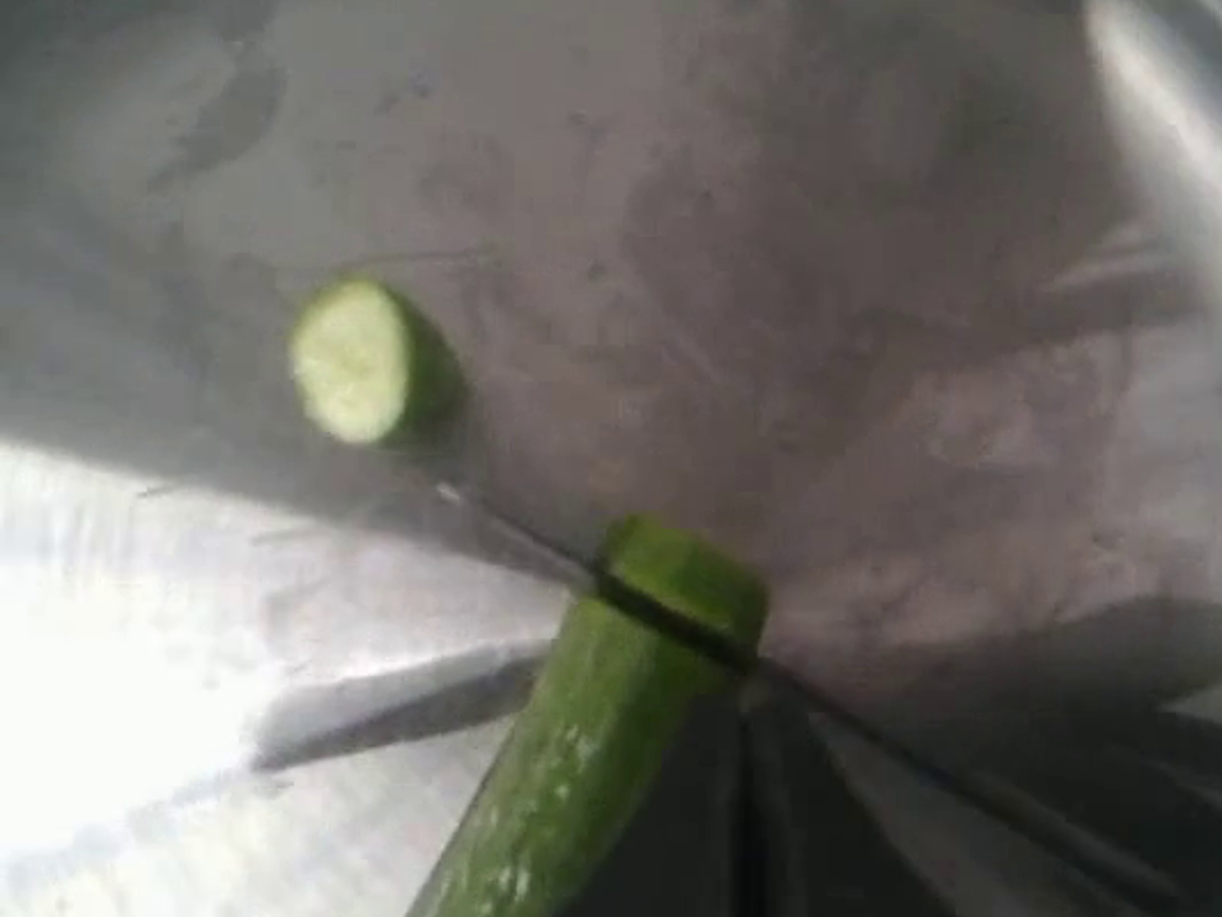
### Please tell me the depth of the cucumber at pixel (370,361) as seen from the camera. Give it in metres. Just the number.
0.165

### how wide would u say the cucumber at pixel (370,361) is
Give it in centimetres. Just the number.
2.1

